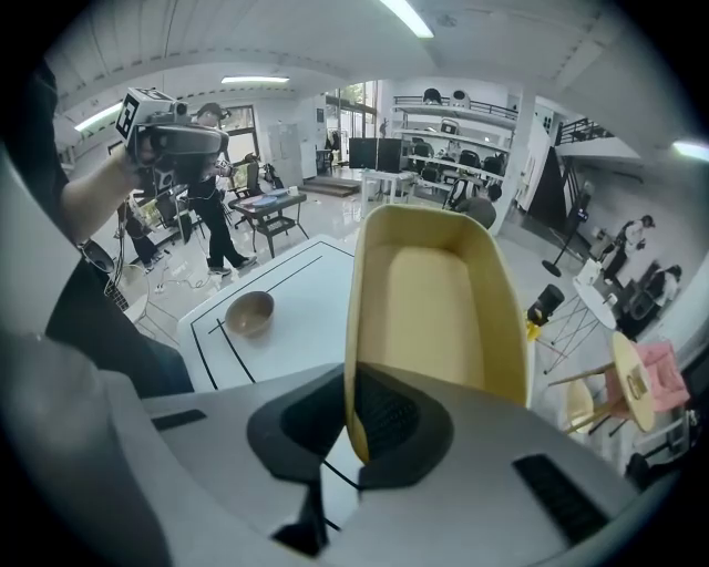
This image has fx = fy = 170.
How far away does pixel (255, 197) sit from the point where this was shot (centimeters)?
161.0 centimeters or so.
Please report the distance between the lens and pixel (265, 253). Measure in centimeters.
204.1 centimeters from the camera.
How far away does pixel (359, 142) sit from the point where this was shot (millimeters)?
Roughly 2007 millimeters.
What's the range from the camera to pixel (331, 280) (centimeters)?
46.6 centimeters from the camera.
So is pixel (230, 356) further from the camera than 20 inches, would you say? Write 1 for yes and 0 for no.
0
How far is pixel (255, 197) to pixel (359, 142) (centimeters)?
~164.9 centimeters
